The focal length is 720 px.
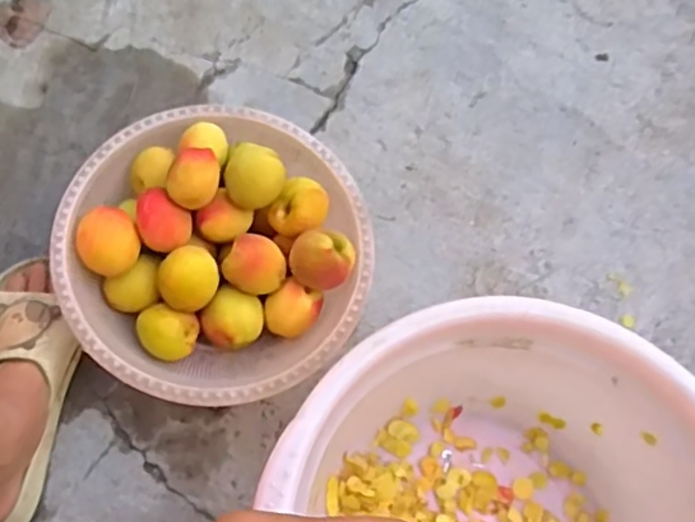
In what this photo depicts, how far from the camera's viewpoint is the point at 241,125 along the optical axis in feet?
2.326

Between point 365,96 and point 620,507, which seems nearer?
point 620,507

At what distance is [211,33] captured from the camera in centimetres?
79.1

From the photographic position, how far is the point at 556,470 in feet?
2.232

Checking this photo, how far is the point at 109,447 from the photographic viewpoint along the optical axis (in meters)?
0.622

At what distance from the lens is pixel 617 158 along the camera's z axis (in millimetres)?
820

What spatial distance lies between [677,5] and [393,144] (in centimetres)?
39.9

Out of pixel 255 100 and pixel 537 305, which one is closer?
pixel 537 305

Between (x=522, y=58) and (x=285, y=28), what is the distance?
270 millimetres

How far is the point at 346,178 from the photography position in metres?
0.649

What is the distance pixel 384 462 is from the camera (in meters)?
0.650

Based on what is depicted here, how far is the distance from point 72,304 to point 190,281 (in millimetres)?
102

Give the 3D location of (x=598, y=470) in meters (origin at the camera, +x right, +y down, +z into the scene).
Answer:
(0.220, 0.186, 0.674)

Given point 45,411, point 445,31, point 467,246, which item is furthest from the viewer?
point 445,31

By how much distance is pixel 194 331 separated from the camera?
24.88 inches

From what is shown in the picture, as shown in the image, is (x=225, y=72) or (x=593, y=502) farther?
(x=225, y=72)

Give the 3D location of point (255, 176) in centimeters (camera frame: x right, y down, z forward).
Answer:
(-7.9, -7.2, 61.1)

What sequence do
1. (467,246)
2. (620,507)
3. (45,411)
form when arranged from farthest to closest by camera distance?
(467,246)
(620,507)
(45,411)

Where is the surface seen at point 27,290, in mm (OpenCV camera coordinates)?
(-292, 27, 624)

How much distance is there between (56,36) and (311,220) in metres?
0.374

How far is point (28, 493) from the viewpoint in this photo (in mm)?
572

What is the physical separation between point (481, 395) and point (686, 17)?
53.4 centimetres

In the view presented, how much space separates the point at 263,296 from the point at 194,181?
12.3 centimetres
